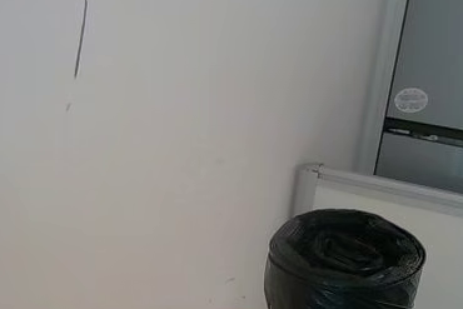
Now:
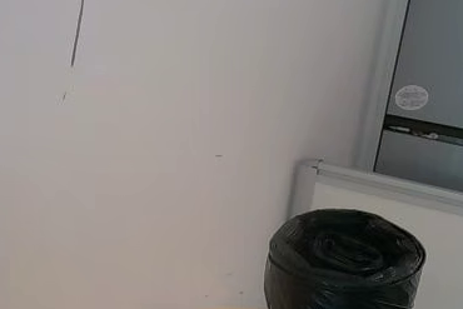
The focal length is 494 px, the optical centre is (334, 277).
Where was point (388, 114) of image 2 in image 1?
[388, 117]
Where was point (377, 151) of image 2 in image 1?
[377, 154]
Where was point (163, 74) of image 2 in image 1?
[164, 80]
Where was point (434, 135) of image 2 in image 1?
[434, 137]
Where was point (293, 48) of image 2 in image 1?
[292, 52]
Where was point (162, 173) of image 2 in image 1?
[164, 178]
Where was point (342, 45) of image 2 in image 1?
[341, 49]
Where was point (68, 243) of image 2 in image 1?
[71, 248]
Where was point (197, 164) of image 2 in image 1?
[198, 169]
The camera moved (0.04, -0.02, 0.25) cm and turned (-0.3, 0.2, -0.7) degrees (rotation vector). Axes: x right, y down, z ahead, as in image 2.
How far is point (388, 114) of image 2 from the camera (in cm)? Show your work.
In image 1: (388, 117)
Lens distortion: small
Without the rotation = (388, 117) rotated by (0.3, -0.2, 0.7) degrees = (388, 115)
Disparity in y = 115 - 114 = 1 px, too small to triangulate
Depth by eye ≈ 108.2 cm
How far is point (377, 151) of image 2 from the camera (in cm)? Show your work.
In image 1: (377, 154)
Lens distortion: small
Without the rotation = (377, 154) rotated by (0.3, -0.2, 0.7) degrees = (377, 152)
Disparity in y = 152 - 151 = 1 px, too small to triangulate
Depth by eye ≈ 107.1 cm
